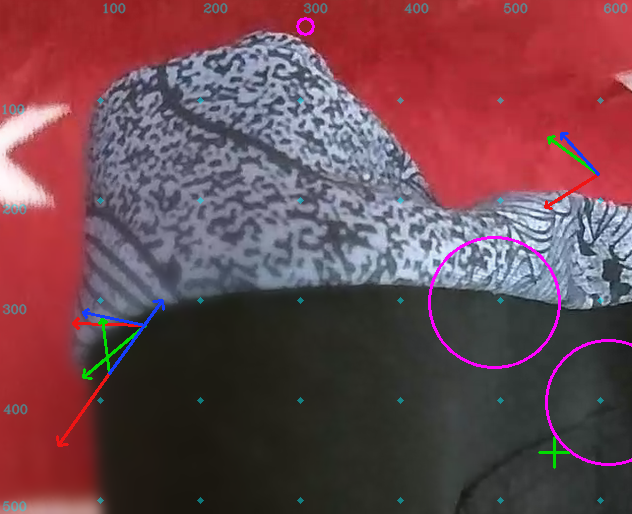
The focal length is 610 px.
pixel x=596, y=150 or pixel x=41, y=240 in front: Pixel x=41, y=240.
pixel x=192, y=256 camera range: 3 in.
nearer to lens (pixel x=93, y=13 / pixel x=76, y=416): Pixel x=76, y=416.
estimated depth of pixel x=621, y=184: 15 in.
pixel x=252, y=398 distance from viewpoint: 3 in.
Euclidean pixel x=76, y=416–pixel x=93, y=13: 6 in.
